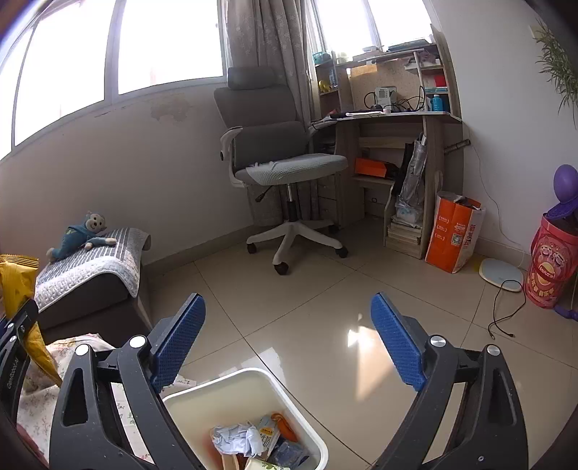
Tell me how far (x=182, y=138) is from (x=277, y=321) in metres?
1.06

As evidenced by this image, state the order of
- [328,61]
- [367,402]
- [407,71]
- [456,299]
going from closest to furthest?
[367,402]
[456,299]
[407,71]
[328,61]

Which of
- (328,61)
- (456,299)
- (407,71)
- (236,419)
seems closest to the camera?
(236,419)

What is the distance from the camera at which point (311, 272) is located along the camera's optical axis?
1.02 meters

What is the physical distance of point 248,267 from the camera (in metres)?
1.14

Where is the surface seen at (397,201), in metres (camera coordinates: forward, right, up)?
(1.015, 0.543, 0.175)

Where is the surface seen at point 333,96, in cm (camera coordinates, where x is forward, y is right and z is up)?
(137.0, 32.4, 101.6)

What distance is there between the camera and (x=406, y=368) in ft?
0.22

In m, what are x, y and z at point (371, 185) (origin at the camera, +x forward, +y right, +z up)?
(1.390, 0.543, 0.338)

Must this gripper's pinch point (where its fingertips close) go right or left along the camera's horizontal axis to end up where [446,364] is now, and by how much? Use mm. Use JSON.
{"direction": "right", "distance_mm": 53}

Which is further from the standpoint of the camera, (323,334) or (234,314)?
(234,314)

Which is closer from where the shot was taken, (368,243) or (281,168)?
(281,168)

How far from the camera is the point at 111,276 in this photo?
501 mm

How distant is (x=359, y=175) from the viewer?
4.386 ft

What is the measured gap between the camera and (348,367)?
1.792ft

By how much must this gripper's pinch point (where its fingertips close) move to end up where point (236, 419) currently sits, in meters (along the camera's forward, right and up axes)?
(0.197, -0.106, -0.328)

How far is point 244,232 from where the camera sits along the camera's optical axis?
1.43 meters

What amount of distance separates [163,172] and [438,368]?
130.8 cm

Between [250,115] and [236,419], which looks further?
[250,115]

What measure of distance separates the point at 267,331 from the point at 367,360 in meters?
0.35

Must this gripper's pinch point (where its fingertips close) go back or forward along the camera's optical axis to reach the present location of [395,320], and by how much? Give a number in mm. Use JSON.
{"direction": "back", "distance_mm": 47}

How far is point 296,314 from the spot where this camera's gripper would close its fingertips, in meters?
0.70

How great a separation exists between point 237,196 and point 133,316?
958 mm

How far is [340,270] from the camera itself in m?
1.00

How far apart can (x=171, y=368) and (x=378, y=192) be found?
5.140 feet

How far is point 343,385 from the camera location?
1.617ft

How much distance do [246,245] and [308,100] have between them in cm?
99.2
